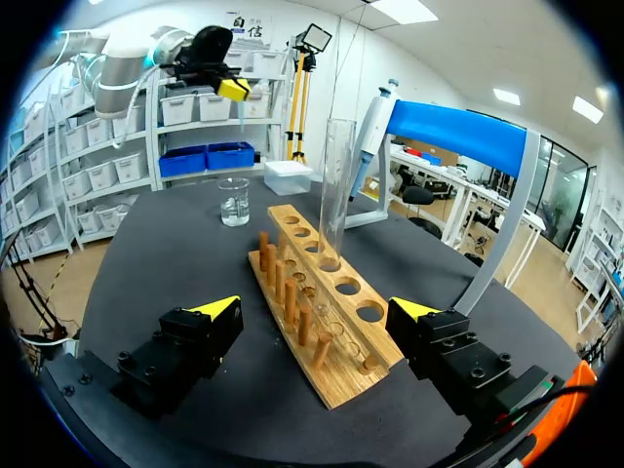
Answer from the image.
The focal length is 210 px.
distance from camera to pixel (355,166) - 14.2 inches
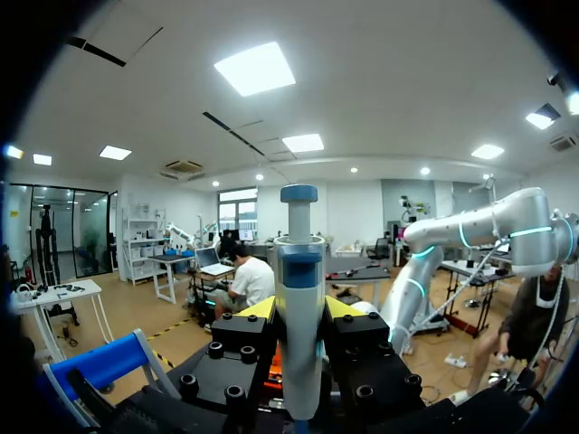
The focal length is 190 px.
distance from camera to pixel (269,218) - 213.1 inches
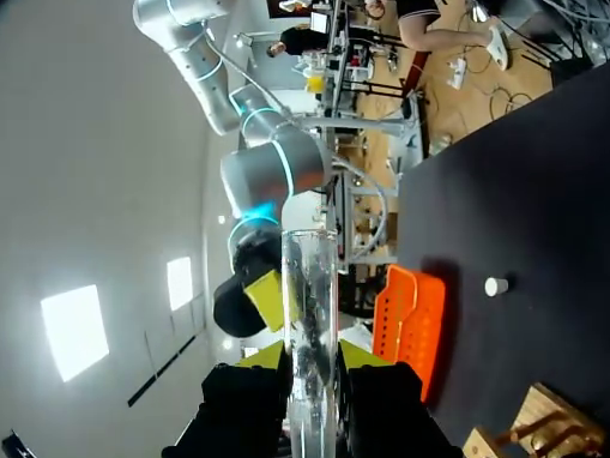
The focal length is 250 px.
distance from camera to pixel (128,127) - 73.4 inches
